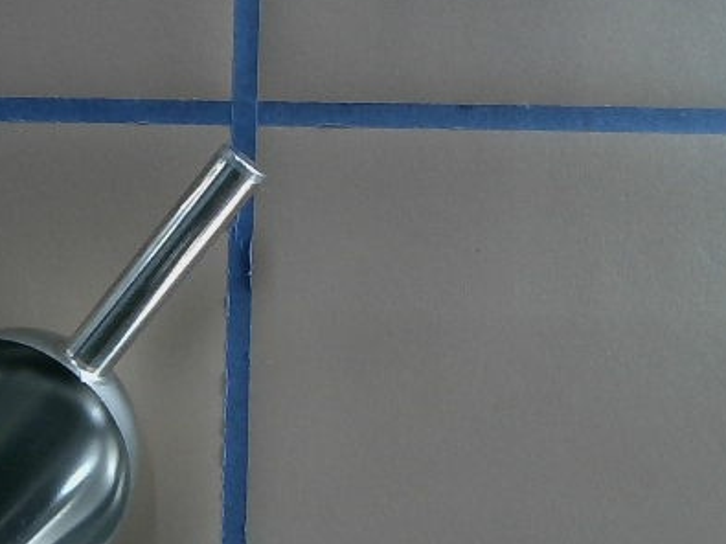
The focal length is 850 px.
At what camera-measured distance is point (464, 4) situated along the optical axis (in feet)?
1.12

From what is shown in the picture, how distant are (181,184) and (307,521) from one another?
14.7 cm

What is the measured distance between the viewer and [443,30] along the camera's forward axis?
0.34 m

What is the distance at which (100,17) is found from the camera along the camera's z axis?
334 millimetres

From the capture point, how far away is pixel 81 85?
0.34m

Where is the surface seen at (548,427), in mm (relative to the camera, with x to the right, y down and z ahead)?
(75, 63, 355)

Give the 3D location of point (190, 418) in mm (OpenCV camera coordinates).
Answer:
(-71, 60, 346)

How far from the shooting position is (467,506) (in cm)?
35.5

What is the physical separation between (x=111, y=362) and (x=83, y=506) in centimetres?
5.8

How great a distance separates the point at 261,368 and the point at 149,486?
6.7 centimetres

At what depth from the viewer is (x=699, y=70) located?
351 millimetres

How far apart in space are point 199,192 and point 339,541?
0.524ft

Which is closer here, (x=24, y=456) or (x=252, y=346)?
(x=24, y=456)

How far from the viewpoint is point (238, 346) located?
34.5cm

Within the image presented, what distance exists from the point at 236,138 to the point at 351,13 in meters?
0.07

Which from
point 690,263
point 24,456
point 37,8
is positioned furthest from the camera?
point 690,263

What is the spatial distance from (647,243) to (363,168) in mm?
118

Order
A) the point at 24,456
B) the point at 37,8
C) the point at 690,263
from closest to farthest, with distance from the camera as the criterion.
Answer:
the point at 24,456
the point at 37,8
the point at 690,263

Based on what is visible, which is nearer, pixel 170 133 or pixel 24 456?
pixel 24 456

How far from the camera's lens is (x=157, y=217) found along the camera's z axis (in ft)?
1.12

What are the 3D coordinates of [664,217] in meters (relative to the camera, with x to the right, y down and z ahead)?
(0.120, -0.022, 0.353)

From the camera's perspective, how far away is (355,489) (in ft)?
1.15
